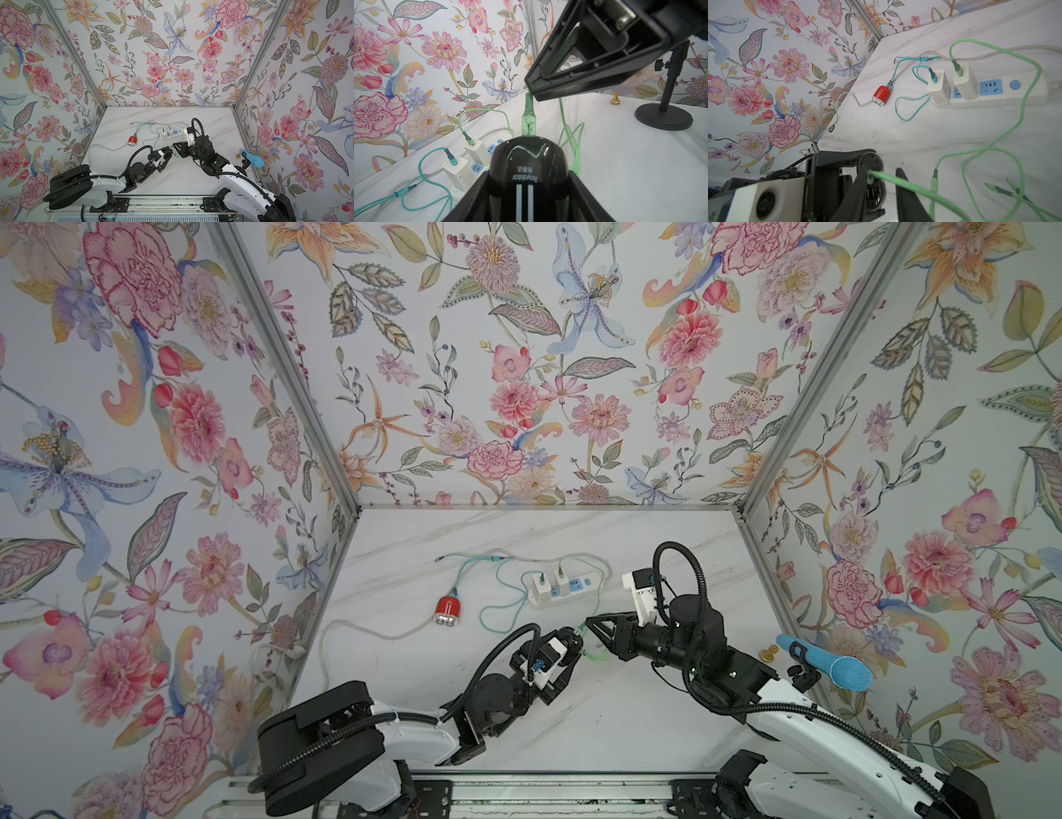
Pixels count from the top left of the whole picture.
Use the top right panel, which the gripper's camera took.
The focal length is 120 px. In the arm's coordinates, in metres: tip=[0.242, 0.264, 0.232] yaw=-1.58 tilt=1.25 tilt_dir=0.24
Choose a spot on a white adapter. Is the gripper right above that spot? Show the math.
White adapter: pixel (964, 82)
Going straight down, the gripper lands at: (954, 202)
Error right in the picture ~ 0.094 m
Error up in the picture ~ 0.158 m
Picture right, in the arm's axes = (cos(yaw), sin(yaw)) = (cos(-1.58), sin(-1.58)) = (-0.009, -1.000)
Picture up, in the arm's axes = (-sin(yaw), cos(yaw)) = (1.000, -0.009)
Move = error right * picture right + error up * picture up = 0.094 * (-0.009, -1.000) + 0.158 * (1.000, -0.009) = (0.157, -0.095) m
Goal = tip + move = (0.242, 0.264) + (0.157, -0.095) = (0.399, 0.169) m
Distance to move = sqrt(0.157**2 + (-0.095)**2) = 0.184 m
Lined up (within 0.02 m)? 0.184 >= 0.02, so no
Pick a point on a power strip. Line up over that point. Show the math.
Power strip: pixel (1023, 91)
Going straight down, the gripper lands at: (954, 202)
Error right in the picture ~ 0.170 m
Error up in the picture ~ 0.137 m
Picture right, in the arm's axes = (cos(yaw), sin(yaw)) = (cos(-1.58), sin(-1.58)) = (-0.009, -1.000)
Picture up, in the arm's axes = (-sin(yaw), cos(yaw)) = (1.000, -0.009)
Move = error right * picture right + error up * picture up = 0.170 * (-0.009, -1.000) + 0.137 * (1.000, -0.009) = (0.135, -0.171) m
Goal = tip + move = (0.242, 0.264) + (0.135, -0.171) = (0.377, 0.093) m
Distance to move = sqrt(0.135**2 + (-0.171)**2) = 0.218 m
Already lined up (within 0.02 m)? 0.218 >= 0.02, so no
